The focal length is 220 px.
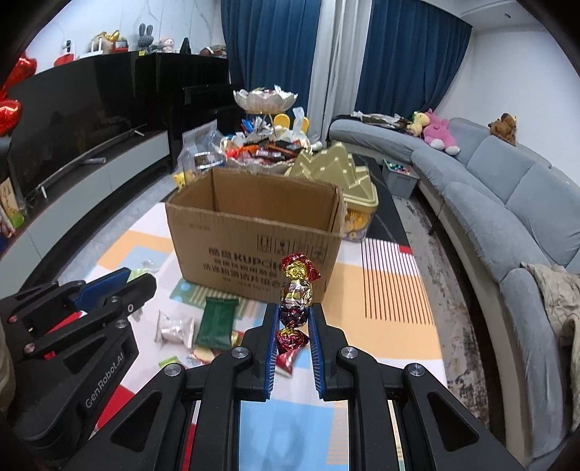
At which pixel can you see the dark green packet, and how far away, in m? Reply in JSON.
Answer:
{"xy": [216, 322], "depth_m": 0.296}

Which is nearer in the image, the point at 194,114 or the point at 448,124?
the point at 194,114

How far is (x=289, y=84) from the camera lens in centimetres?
204.4

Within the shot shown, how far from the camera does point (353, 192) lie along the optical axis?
0.425 meters

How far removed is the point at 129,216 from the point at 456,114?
352.1 centimetres

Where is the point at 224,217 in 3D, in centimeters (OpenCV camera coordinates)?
(-8.0, -3.8, 25.0)

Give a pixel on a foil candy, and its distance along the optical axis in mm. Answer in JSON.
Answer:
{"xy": [295, 294], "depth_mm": 122}

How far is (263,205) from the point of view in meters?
0.398

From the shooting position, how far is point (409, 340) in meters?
0.311

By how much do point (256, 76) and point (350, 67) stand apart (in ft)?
3.590

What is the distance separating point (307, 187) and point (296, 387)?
1.002 ft

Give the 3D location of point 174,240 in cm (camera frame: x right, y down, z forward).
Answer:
(-17.4, -1.4, 29.4)

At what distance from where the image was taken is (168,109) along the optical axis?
131.1 cm

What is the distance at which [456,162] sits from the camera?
1.493m

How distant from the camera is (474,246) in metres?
0.748

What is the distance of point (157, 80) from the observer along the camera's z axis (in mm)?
1154

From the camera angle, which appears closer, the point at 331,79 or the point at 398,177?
the point at 398,177

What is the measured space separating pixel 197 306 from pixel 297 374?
0.187 metres

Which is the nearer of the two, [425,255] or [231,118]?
[425,255]
